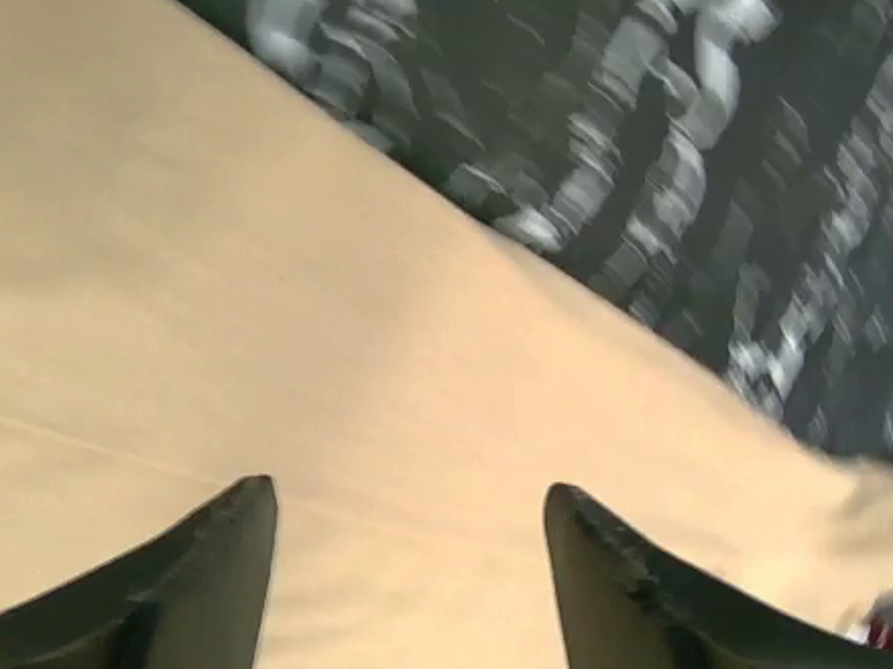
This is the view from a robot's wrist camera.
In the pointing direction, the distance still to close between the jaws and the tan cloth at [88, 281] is 82 mm.
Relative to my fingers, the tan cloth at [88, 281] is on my left.
